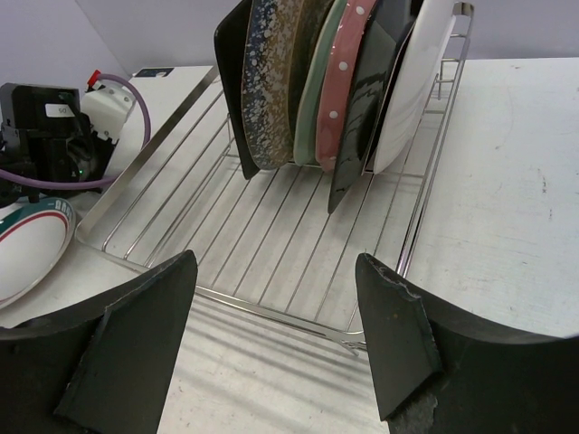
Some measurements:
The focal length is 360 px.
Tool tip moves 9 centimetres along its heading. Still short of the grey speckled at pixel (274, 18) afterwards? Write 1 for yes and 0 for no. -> 1
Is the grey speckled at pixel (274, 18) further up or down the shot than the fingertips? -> up
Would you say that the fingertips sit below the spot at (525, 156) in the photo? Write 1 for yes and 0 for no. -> 1
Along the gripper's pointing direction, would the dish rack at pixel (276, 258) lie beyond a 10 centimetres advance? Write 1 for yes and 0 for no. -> 1
